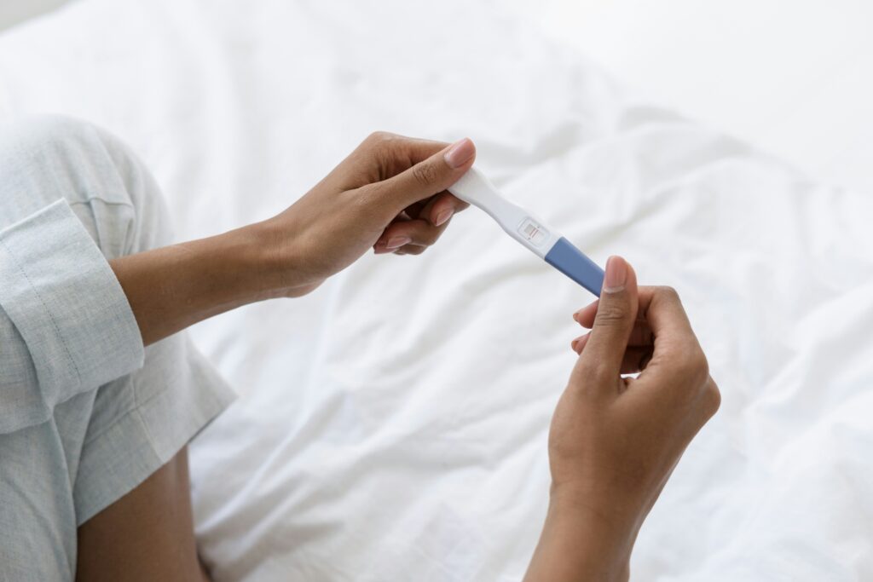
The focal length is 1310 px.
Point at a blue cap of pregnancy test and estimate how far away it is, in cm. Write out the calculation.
Position in the image: (575, 265)
Endpoints: (552, 246), (603, 286)
Size in pixels = sqrt((603 - 552)**2 + (286 - 246)**2) = 65 px
Actual size ~ 3.5 cm
Distance from the camera = focal length * actual size / size in pixels = 1310 * 3.5 / 65 = 70.5 cm
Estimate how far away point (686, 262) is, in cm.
86.5
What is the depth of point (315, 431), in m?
0.823
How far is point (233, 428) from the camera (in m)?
0.843
